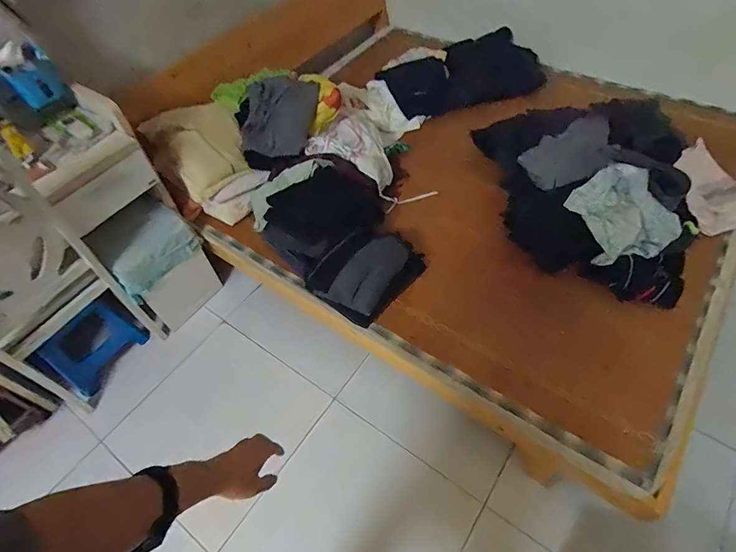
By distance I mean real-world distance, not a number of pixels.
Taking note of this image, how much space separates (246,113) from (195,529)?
1443 millimetres

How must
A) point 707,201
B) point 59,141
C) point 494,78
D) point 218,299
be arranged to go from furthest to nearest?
point 494,78 → point 218,299 → point 707,201 → point 59,141

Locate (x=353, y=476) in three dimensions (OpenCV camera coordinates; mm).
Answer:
(-51, 700, 1495)

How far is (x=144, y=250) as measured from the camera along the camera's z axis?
60.81 inches

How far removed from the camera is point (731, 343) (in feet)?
5.612

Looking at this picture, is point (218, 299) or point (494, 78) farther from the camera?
point (494, 78)

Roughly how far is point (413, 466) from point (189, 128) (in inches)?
58.46

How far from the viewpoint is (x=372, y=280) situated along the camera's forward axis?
1.338 meters

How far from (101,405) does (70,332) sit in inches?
14.92

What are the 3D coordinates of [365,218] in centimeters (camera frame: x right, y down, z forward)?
(-0.9, -22.8, 169.1)

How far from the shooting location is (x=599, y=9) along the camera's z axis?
6.627 feet

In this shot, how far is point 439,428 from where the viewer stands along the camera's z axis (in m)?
1.529

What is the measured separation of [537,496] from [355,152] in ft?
4.380

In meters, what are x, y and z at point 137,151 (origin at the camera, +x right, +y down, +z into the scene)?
(-0.755, -0.407, 1.400)

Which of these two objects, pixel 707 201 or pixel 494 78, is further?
pixel 494 78

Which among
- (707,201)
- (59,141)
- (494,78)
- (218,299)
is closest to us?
(59,141)

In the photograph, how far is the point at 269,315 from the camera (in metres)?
1.751

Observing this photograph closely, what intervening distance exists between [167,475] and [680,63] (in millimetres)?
2440

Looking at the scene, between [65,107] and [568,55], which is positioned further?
[568,55]

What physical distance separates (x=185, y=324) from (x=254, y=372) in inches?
16.09

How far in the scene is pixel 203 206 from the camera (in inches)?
65.75

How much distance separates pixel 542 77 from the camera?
217.0 cm

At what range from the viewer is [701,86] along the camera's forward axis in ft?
6.122
